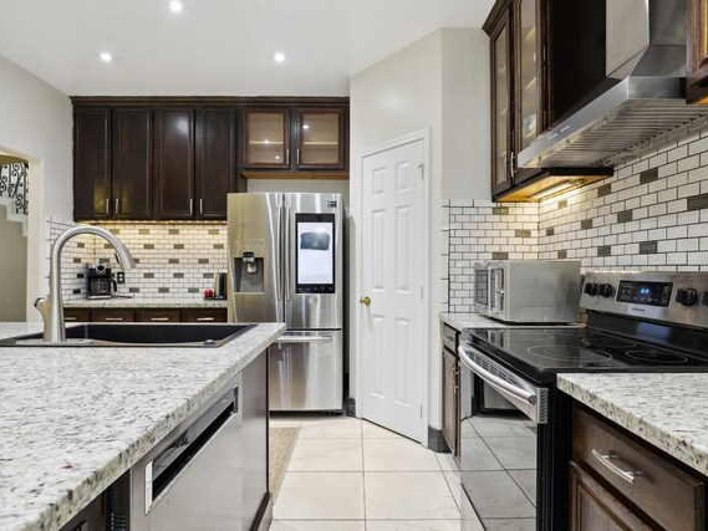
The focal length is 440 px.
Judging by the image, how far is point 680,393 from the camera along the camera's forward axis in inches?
37.0

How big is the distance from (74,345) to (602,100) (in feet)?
5.94

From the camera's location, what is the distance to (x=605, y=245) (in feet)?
7.06

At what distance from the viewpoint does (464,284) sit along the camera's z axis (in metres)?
2.87

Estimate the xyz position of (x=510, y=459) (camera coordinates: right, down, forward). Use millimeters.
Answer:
(489, 606, 1384)

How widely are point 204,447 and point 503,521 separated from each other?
0.98 metres

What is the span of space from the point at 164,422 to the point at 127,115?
157 inches

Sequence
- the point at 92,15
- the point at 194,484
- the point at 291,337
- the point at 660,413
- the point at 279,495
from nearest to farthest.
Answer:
the point at 660,413 < the point at 194,484 < the point at 279,495 < the point at 92,15 < the point at 291,337

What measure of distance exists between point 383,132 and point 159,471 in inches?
112

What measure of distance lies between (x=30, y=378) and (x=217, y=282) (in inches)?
118

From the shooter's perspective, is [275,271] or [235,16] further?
[275,271]

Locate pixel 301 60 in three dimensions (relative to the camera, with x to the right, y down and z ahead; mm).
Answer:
(-384, -1509, 3263)

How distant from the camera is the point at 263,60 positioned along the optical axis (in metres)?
3.27

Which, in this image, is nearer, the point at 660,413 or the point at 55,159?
the point at 660,413

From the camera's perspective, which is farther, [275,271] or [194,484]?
[275,271]

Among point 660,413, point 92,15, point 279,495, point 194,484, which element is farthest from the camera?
point 92,15

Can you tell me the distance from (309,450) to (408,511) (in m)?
0.90

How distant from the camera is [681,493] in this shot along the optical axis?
757mm

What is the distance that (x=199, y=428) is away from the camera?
1.04 m

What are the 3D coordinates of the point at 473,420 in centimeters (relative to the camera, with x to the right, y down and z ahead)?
(47, 61, 173)

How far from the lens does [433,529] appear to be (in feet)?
6.45

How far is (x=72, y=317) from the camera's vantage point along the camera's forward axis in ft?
11.9

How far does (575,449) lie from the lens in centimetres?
113
